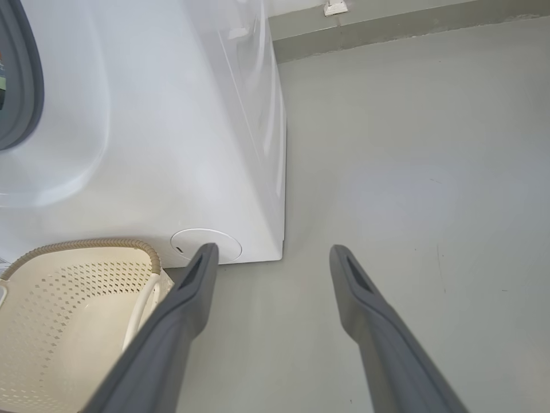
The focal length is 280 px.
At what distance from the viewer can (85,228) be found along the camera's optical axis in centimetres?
38.3

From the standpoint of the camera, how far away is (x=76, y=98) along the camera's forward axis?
0.799ft

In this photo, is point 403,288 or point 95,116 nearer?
point 95,116

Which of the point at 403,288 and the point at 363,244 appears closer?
the point at 403,288

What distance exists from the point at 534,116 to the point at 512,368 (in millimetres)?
471

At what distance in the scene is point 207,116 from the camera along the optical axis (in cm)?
23.6

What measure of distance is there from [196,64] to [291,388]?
375 mm

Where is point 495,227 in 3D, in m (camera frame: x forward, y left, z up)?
(0.418, -0.329, -0.031)

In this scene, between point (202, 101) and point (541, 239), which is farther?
point (541, 239)

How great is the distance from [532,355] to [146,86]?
1.611 feet

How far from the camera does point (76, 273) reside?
0.452m

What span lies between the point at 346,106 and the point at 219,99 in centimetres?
51.6

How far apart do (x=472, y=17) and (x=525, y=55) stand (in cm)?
20.3

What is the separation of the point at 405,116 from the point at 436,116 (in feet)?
0.194

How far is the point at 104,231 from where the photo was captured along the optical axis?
38.9 cm

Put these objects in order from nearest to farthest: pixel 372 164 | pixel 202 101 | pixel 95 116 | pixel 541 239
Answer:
pixel 202 101, pixel 95 116, pixel 541 239, pixel 372 164

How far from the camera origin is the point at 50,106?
25.3 centimetres

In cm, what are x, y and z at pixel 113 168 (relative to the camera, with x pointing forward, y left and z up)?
(28.7, 17.0, 4.0)

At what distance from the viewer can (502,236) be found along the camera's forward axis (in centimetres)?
40.8

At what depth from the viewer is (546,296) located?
34.9 cm

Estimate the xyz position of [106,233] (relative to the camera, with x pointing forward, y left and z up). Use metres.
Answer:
(0.391, 0.242, -0.038)

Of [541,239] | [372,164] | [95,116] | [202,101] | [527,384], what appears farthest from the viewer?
[372,164]

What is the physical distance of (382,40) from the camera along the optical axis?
80.9 centimetres
